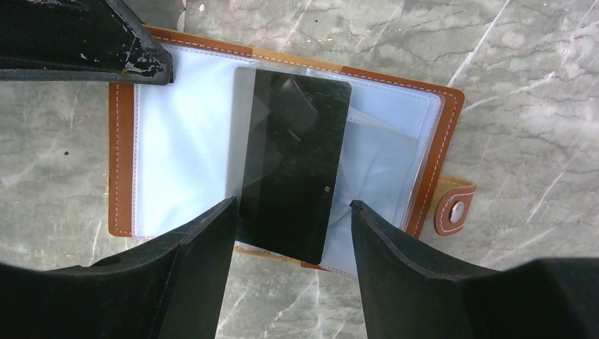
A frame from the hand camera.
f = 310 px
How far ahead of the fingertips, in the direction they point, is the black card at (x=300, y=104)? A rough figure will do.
3 cm from the fingertips.
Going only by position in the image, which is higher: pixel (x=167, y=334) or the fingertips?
The fingertips are higher in the image.
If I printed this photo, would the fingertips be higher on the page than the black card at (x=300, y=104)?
No.
